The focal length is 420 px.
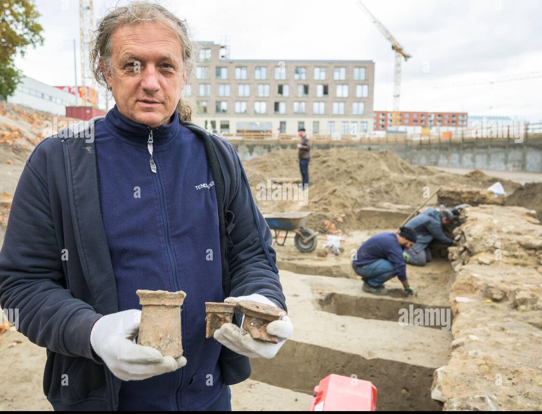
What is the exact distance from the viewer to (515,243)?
5.29 metres

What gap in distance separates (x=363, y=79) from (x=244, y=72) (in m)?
12.4

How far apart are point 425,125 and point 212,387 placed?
75218 mm

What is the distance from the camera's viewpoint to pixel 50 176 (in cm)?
128

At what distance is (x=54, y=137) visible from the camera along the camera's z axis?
1.37 metres

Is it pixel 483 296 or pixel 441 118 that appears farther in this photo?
pixel 441 118

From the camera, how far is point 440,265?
27.8ft

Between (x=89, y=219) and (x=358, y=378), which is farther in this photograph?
(x=358, y=378)

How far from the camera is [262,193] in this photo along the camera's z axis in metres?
14.2

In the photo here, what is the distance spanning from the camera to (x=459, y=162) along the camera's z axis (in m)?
25.0

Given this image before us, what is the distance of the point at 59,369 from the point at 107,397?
0.60 ft

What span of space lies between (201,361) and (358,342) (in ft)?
11.7

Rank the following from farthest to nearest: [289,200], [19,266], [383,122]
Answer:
[383,122], [289,200], [19,266]

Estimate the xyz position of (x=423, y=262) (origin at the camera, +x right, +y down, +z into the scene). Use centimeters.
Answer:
(310, 112, 841)

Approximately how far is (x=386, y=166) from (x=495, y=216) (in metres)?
11.4

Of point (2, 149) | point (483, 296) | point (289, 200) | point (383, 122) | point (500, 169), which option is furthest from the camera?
point (383, 122)

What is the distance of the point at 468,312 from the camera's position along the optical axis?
147 inches

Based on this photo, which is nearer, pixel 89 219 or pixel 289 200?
pixel 89 219

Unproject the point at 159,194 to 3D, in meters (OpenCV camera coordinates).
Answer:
(-0.37, -0.04, 1.40)

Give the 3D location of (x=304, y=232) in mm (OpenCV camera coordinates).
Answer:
(736, 569, 9216)

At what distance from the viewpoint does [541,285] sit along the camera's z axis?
4.09 m

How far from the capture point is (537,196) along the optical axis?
12872 millimetres

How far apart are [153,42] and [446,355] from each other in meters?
4.33
